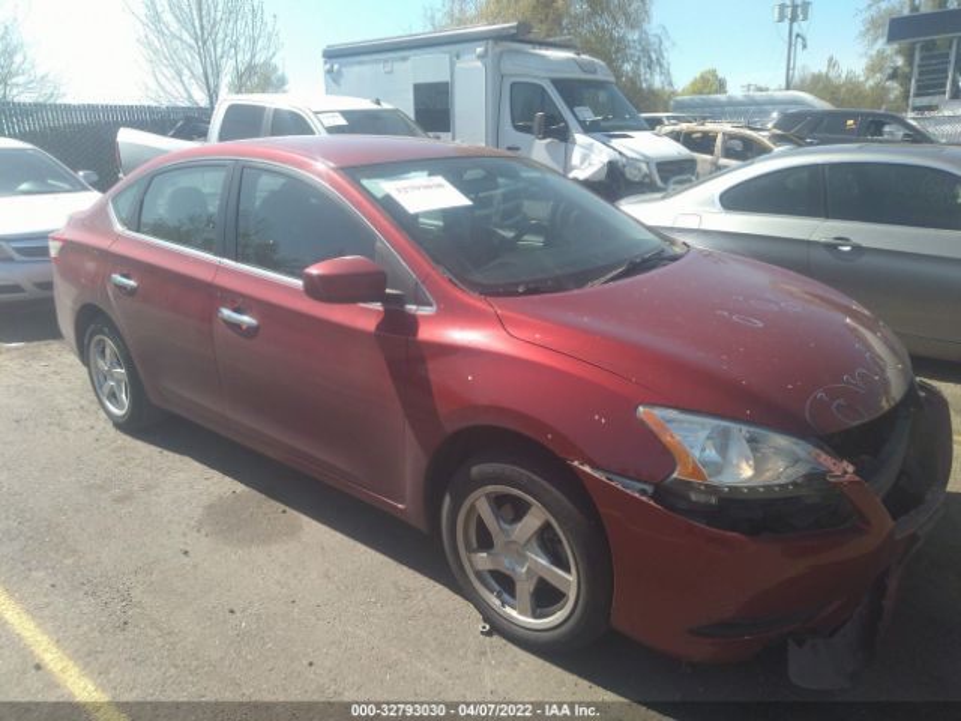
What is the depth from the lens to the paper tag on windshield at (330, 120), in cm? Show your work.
Edge pixels: (316, 114), (347, 123)
True span across the line of sight ≈ 35.5 cm
Span in the image = √((347 - 316)² + (123 - 114)²) = 32 px
Focal length ≈ 770 px
Depth = focal length · true span / span in the image = 770 · 35.5 / 32 = 854.2 cm
